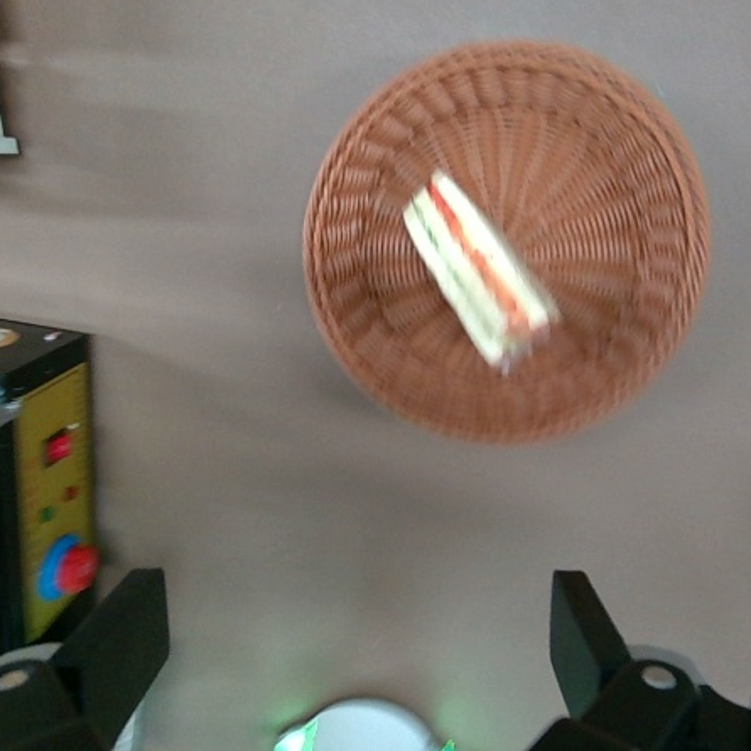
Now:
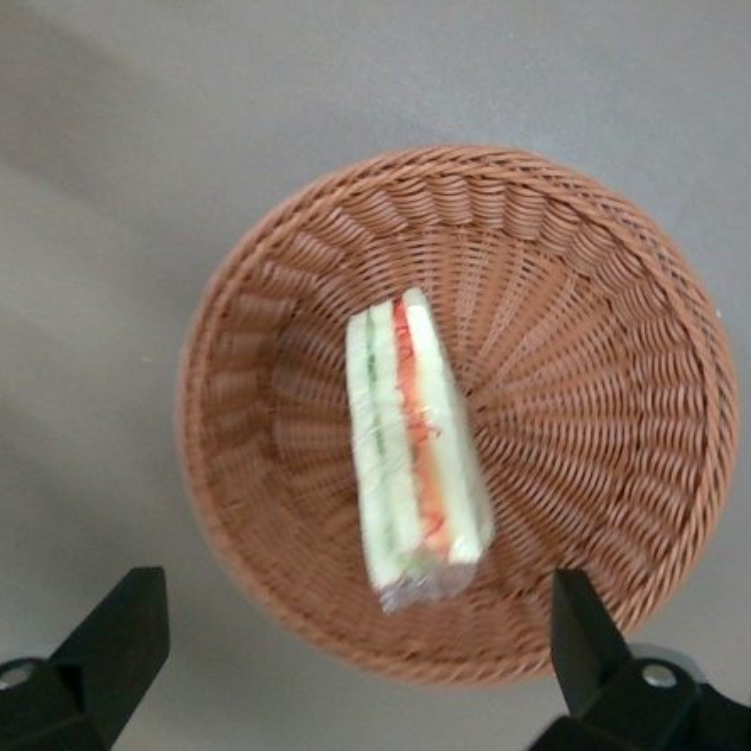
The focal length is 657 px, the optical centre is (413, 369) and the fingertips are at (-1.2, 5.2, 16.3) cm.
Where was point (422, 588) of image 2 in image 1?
[521, 351]
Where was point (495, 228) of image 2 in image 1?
[475, 107]
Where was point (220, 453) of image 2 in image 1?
[357, 341]
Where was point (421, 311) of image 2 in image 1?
[447, 184]
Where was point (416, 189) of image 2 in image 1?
[410, 105]
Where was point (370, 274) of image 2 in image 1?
[403, 178]
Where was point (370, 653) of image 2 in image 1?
[512, 431]
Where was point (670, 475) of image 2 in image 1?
[667, 223]
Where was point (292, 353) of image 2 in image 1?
[374, 256]
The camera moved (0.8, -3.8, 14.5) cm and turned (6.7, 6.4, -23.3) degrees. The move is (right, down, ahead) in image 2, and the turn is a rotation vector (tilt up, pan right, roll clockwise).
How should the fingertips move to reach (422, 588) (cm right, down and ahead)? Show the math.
In image 1: (521, 351)
Lens distortion: small
With the camera's turn undone = (521, 351) rotated by (-6.7, -6.4, 23.3) degrees = (432, 455)
Shift in y = 455 - 588 = -133 px
Pixels from centre = 455 - 369 = 86 px
Depth = (focal length * move down - pixels from centre * move ahead) / shift = (657 * (-3.8) - 86 * 14.5) / (-133) = (-2496.6 - 1247) / (-133) = -3743.6 / (-133) = 28.1 cm
Right of the camera = (x - centre x) * depth / focal length = (422 - 413) * 28.1 / 657 = 0.4 cm
Down from the camera = (y - centre y) * depth / focal length = (588 - 369) * 28.1 / 657 = 9.4 cm
From the fingertips = (right, down, depth) - fingertips = (0.4, 9.4, 28.1) - (-1.2, 5.2, 16.3) = (1.6, 4.2, 11.8) cm
Is that point where the fingertips would close? no
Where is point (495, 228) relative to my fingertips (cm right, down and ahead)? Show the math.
In image 1: (475, 107)
Lens distortion: small, but the parallax is too slight for a reliable depth
Estimated depth ≈ 36.2 cm
Right of the camera = (x - centre x) * depth / focal length = (495 - 413) * 36.2 / 657 = 4.5 cm
Down from the camera = (y - centre y) * depth / focal length = (228 - 369) * 36.2 / 657 = -7.8 cm
From the fingertips = (right, down, depth) - fingertips = (4.5, -7.8, 36.2) - (-1.2, 5.2, 16.3) = (5.7, -13.0, 19.9) cm
Is that point where the fingertips would close? no
